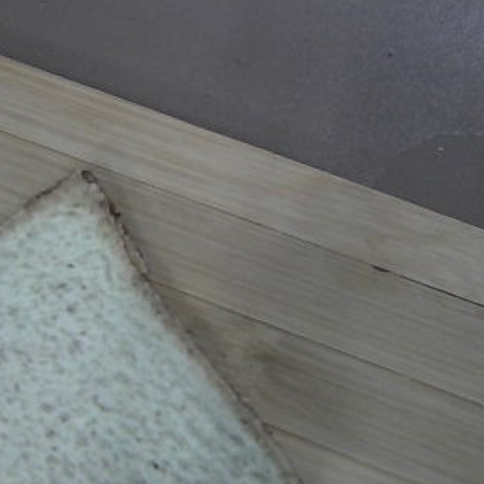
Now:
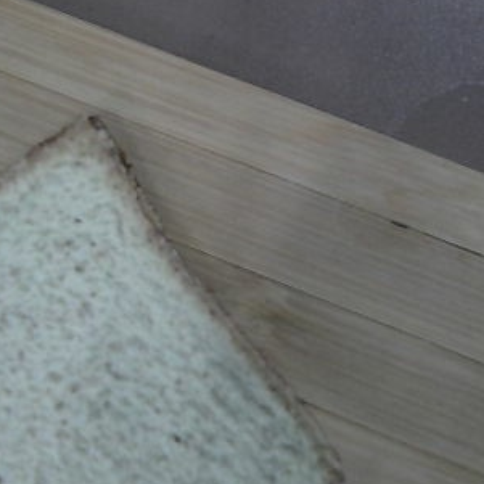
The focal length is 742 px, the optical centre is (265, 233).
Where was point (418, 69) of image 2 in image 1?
[397, 122]
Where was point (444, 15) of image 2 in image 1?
[420, 70]
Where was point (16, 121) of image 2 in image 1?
[26, 180]
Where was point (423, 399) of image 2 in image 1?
[405, 431]
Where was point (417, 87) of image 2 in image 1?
[396, 138]
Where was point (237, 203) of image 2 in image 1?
[229, 252]
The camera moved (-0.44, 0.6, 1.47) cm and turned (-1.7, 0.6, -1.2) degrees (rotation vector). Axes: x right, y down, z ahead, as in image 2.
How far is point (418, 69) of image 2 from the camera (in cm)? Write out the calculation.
Same point in image 1: (397, 122)
Lens distortion: small
Corrected for the turn = (397, 122) rotated by (1.7, -0.6, 1.2) degrees = (392, 102)
Shift in y = 102 - 69 = 33 px
Pixels from centre = 102 - 233 = -131 px
Depth = (focal length × move down - pixels from centre × move ahead) / shift = (742 × 0.6 - (-131) × 1.47) / 33 = (445.2 - (-192.57)) / 33 = 637.77 / 33 = 19.3 cm
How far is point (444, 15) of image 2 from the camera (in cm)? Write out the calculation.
Same point in image 1: (420, 70)
Lens distortion: small
Corrected for the turn = (420, 70) rotated by (1.7, -0.6, 1.2) degrees = (417, 50)
Shift in y = 50 - 15 = 35 px
Pixels from centre = 50 - 233 = -183 px
Depth = (focal length × move down - pixels from centre × move ahead) / shift = (742 × 0.6 - (-183) × 1.47) / 35 = (445.2 - (-269.01)) / 35 = 714.21 / 35 = 20.4 cm
